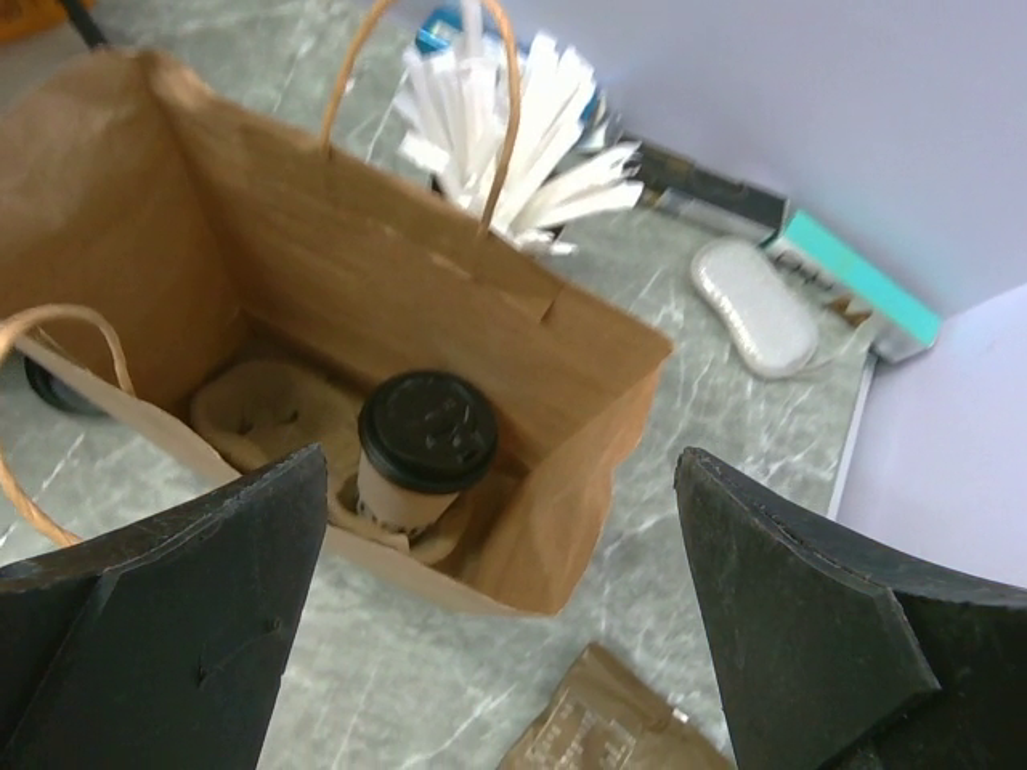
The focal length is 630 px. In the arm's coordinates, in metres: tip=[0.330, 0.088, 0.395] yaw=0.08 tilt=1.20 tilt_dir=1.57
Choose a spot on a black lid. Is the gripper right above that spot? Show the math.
Black lid: pixel (429, 433)
Where the gripper would land: (432, 547)
Offset right in the image ≈ -0.010 m
Offset up in the image ≈ 0.062 m
Image right, in the arm's axes = (cos(yaw), sin(yaw)) = (cos(0.08), sin(0.08)) = (0.997, 0.080)
Image up, in the arm's axes = (-sin(yaw), cos(yaw)) = (-0.080, 0.997)
Move = offset right × image right + offset up × image up = -0.010 × (0.997, 0.080) + 0.062 × (-0.080, 0.997) = (-0.015, 0.061) m
Goal = tip + move = (0.330, 0.088) + (-0.015, 0.061) = (0.315, 0.149) m
Distance to move = √((-0.015)² + 0.061²) = 0.063 m
Lined up (within 0.02 m)? 0.063 ≥ 0.02, so no
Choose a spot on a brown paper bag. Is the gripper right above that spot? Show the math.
Brown paper bag: pixel (162, 207)
Where the gripper would land: (432, 547)
Offset right in the image ≈ -0.157 m
Offset up in the image ≈ 0.159 m
Image right, in the arm's axes = (cos(yaw), sin(yaw)) = (cos(0.08), sin(0.08)) = (0.997, 0.080)
Image up, in the arm's axes = (-sin(yaw), cos(yaw)) = (-0.080, 0.997)
Move = offset right × image right + offset up × image up = -0.157 × (0.997, 0.080) + 0.159 × (-0.080, 0.997) = (-0.169, 0.146) m
Goal = tip + move = (0.330, 0.088) + (-0.169, 0.146) = (0.161, 0.234) m
Distance to move = √((-0.169)² + 0.146²) = 0.223 m
Lined up (within 0.02 m)? 0.223 ≥ 0.02, so no
